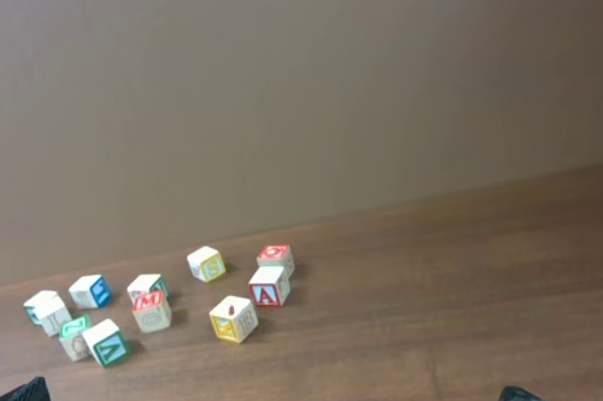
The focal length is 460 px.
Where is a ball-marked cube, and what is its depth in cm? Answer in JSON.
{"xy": [268, 284], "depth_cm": 45.7}
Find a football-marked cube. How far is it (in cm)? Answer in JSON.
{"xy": [108, 346], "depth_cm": 44.2}
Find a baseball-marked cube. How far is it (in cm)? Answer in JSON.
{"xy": [88, 291], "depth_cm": 54.6}
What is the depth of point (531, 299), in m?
0.39
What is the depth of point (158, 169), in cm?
61.4
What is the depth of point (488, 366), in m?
0.33
